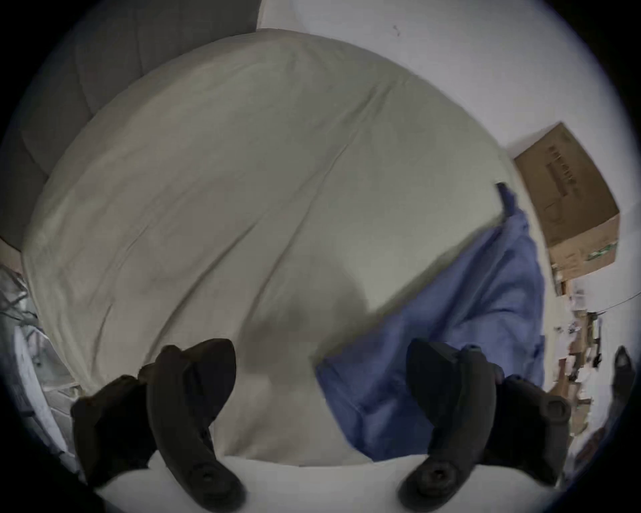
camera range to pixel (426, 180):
20.1 cm
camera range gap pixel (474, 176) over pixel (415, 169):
5.9 cm
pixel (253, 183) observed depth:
14.1 cm
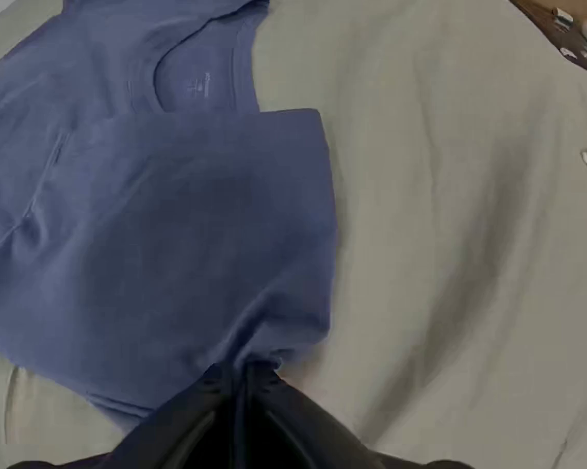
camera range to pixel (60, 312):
12.1 cm
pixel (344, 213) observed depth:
14.6 cm
